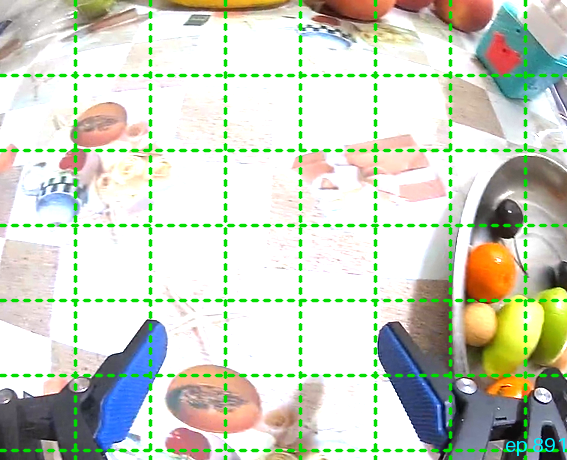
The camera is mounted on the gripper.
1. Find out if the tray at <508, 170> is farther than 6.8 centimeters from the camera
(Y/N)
Y.
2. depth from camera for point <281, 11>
22 centimeters.
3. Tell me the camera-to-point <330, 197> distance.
17 centimeters.
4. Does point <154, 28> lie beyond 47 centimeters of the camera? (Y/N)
N.
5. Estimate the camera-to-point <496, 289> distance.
14 centimeters.
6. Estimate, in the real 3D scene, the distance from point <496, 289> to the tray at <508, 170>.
9 centimeters.
